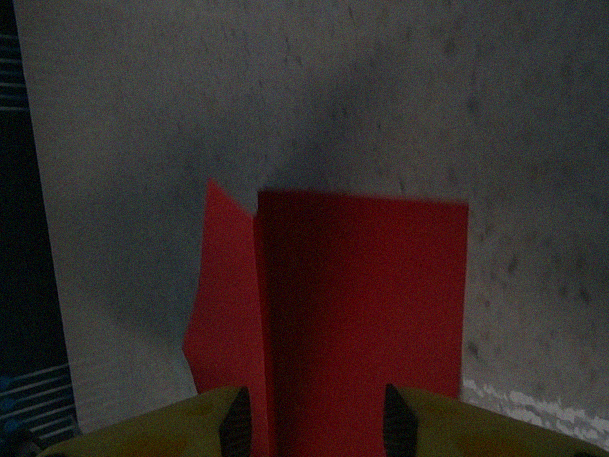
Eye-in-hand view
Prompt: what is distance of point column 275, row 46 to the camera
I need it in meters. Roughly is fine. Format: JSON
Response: {"answer_m": 0.18}

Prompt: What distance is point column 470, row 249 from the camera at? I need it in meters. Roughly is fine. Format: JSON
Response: {"answer_m": 0.12}

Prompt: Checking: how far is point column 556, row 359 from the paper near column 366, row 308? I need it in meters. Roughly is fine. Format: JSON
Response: {"answer_m": 0.06}

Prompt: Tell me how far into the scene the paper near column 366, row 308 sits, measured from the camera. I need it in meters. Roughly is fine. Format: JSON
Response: {"answer_m": 0.16}

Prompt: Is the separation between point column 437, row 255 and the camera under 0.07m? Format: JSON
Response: {"answer": false}

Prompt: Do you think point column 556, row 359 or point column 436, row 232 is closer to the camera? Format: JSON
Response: {"answer": "point column 556, row 359"}

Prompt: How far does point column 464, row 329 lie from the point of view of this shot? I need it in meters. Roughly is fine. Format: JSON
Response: {"answer_m": 0.13}

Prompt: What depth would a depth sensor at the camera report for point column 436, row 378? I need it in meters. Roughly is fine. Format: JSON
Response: {"answer_m": 0.14}

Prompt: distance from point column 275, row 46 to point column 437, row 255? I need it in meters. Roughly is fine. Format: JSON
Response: {"answer_m": 0.11}

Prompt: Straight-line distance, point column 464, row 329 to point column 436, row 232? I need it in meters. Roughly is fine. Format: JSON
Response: {"answer_m": 0.03}

